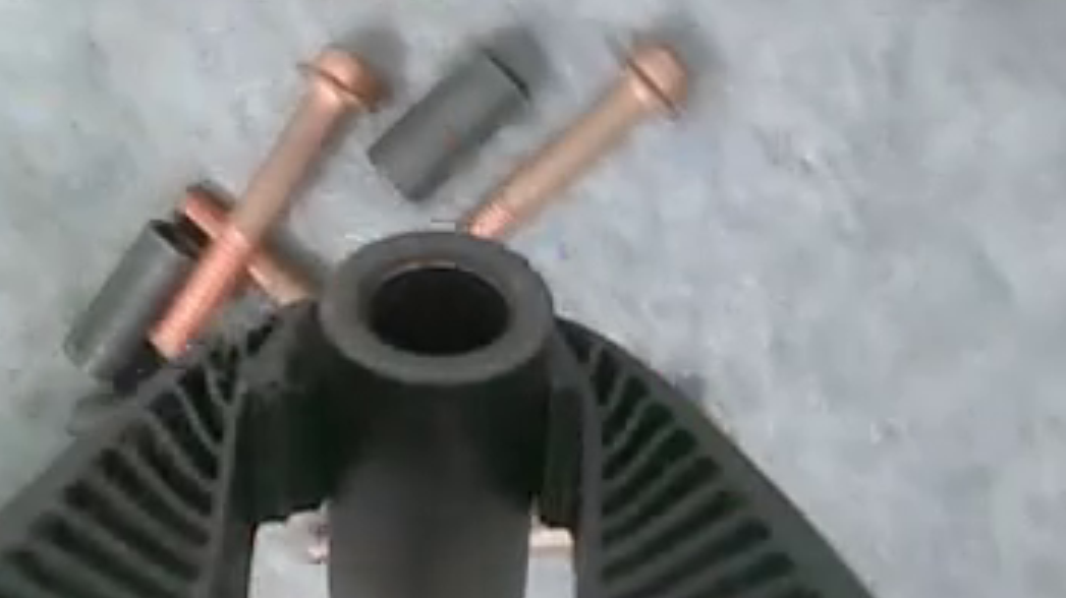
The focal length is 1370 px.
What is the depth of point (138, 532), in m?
0.098
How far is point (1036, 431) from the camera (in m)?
0.282
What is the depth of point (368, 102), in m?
0.295
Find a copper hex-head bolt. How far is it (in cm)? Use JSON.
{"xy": [346, 86], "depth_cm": 29.2}
